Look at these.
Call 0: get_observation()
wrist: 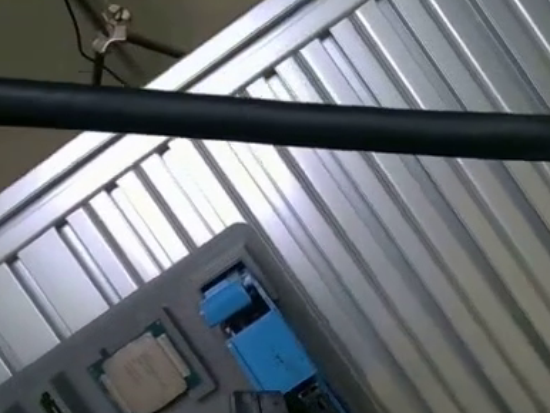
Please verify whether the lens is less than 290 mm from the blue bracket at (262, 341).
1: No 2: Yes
2

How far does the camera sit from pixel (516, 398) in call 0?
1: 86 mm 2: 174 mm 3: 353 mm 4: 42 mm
3

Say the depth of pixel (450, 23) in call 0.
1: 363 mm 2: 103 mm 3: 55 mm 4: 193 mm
1

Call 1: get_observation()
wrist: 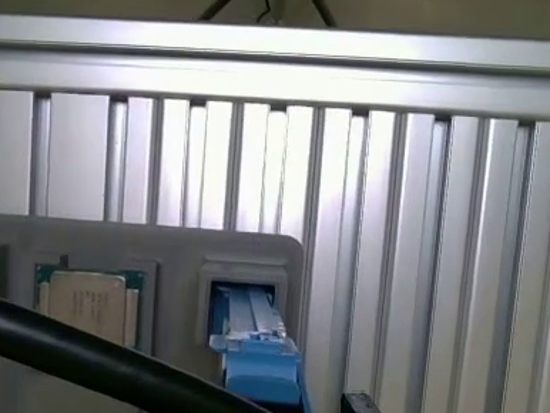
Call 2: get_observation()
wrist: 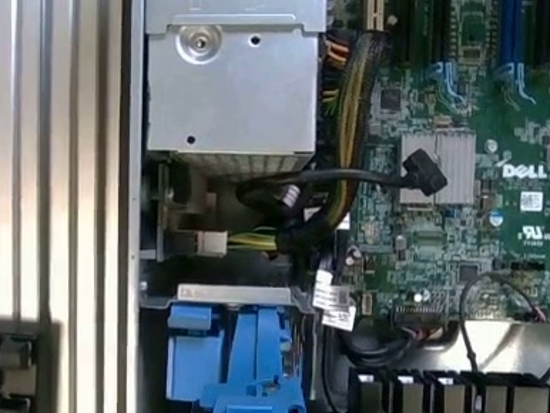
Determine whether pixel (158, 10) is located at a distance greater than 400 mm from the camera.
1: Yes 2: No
2

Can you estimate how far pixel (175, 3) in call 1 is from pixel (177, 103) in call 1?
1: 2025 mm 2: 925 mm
2

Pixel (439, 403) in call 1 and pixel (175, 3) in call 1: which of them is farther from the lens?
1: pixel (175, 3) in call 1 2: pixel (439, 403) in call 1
1

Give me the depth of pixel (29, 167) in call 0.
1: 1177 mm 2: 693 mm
1

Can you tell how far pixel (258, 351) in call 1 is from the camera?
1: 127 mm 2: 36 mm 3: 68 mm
1

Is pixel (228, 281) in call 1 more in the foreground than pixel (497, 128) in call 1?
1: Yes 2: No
1

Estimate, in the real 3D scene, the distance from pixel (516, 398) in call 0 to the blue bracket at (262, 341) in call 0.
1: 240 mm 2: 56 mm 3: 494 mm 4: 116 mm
1

